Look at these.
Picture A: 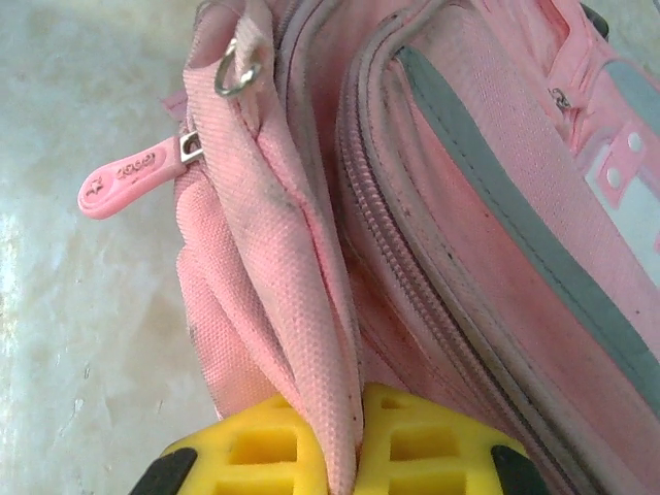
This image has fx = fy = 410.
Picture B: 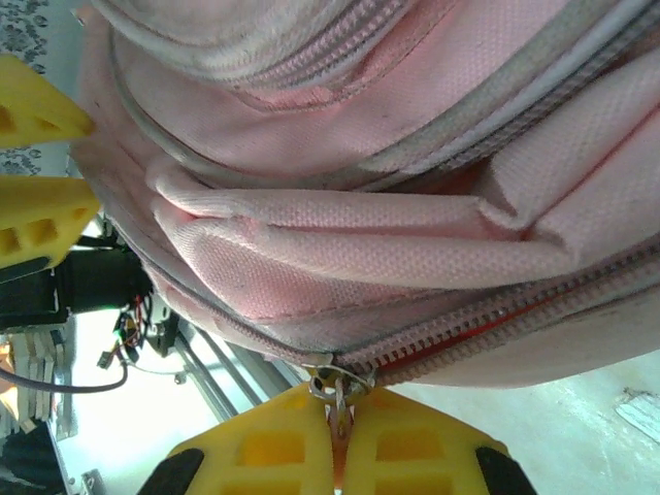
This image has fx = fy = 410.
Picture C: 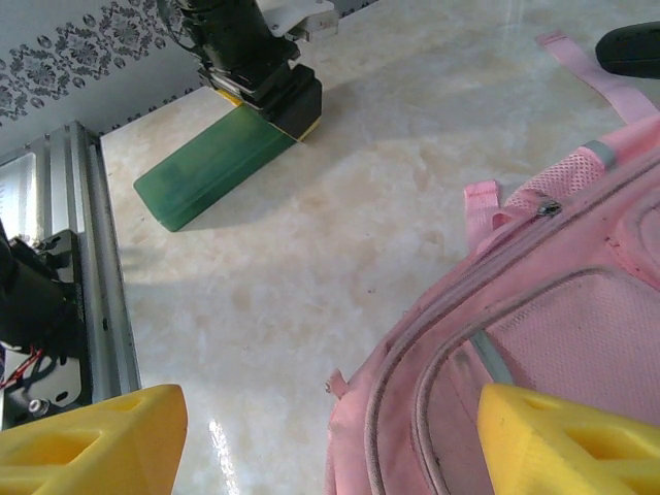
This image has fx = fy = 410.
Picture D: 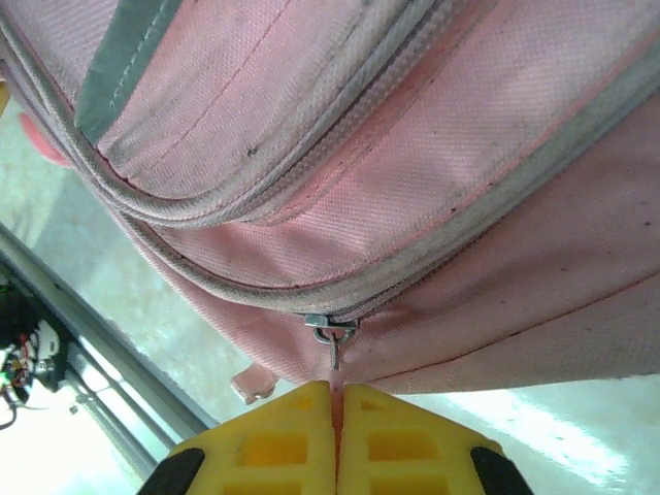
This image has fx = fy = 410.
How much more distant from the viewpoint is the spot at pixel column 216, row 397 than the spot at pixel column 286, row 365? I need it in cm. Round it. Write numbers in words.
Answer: fourteen centimetres
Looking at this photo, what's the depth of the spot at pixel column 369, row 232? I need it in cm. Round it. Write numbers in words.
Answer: nine centimetres
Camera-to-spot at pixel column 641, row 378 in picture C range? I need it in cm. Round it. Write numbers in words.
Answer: nineteen centimetres
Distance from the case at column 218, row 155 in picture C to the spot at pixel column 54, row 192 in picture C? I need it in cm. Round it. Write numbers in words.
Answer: twenty-three centimetres
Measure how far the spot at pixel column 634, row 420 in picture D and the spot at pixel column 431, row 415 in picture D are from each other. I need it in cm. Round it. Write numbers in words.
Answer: eleven centimetres
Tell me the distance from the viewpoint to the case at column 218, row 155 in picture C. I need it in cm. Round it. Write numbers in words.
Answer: forty-one centimetres
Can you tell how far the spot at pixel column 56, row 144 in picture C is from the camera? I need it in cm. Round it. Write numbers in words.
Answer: fifty-four centimetres
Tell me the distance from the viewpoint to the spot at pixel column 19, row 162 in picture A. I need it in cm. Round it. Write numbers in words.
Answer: twenty-four centimetres
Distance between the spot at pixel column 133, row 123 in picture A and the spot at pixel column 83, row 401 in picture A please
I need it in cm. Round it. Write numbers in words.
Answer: seventeen centimetres
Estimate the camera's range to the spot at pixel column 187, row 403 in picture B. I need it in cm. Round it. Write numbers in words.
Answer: thirty-six centimetres
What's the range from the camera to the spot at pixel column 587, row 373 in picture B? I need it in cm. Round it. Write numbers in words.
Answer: fourteen centimetres
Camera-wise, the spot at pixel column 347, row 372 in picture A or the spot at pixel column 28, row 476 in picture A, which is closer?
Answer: the spot at pixel column 347, row 372 in picture A
